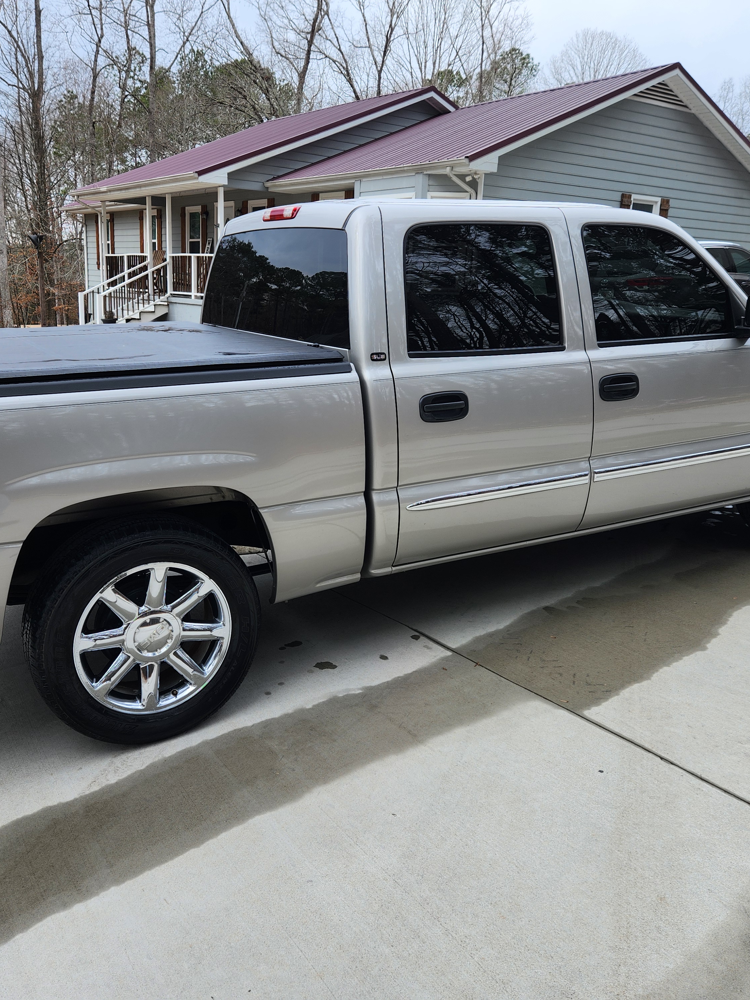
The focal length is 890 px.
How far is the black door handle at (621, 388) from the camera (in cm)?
370.9
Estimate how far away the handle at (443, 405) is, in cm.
323.3
